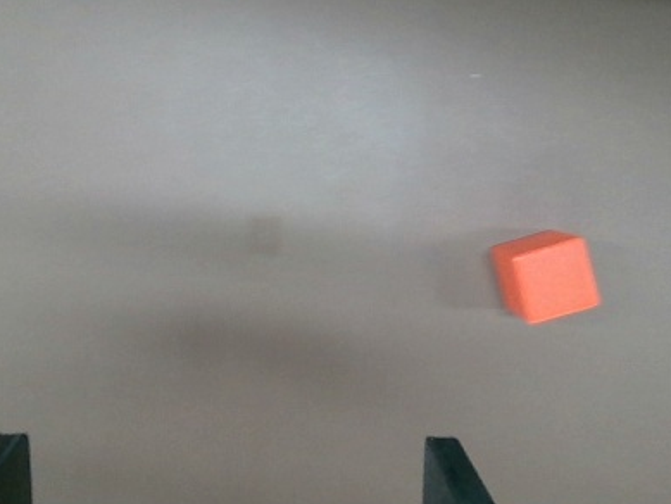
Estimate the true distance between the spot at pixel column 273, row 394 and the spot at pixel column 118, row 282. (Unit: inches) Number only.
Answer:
5.7
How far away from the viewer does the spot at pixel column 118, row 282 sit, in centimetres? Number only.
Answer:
49.5
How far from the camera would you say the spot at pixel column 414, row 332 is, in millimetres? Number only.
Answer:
518
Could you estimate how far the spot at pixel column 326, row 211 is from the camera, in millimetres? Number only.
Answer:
500
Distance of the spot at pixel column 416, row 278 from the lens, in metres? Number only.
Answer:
0.512
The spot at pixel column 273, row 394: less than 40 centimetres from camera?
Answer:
nope
